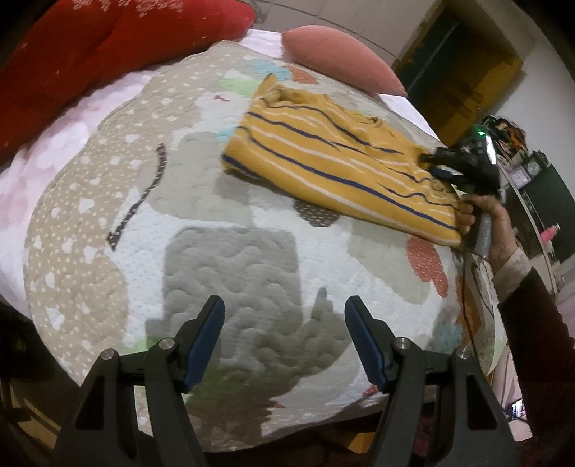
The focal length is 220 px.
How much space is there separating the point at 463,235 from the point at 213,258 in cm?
36.0

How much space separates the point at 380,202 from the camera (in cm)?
21.3

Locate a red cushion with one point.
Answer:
(100, 54)

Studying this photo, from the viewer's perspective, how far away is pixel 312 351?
0.146 meters

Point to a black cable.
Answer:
(464, 306)

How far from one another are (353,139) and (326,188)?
5.05 inches

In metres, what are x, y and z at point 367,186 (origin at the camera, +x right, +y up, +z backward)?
(0.085, 0.056, -0.214)

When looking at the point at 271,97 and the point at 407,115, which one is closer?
the point at 271,97

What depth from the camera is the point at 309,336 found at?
0.148m

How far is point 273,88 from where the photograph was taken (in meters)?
0.267

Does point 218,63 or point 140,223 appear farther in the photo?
point 218,63

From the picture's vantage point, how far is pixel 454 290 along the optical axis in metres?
0.235

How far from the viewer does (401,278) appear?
0.205 metres

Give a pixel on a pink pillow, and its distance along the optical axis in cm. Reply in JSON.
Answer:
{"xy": [341, 58], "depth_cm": 44.9}

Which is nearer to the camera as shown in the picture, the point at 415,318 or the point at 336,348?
the point at 336,348

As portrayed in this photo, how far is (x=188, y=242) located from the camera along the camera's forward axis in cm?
14.4

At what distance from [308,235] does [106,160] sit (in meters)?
0.209

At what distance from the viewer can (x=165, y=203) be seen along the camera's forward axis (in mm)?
152

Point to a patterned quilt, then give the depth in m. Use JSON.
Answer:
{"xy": [234, 259], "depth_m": 0.152}

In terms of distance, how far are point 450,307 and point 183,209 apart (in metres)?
0.320

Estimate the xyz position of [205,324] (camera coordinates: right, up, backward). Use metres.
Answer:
(-0.035, -0.037, -0.087)
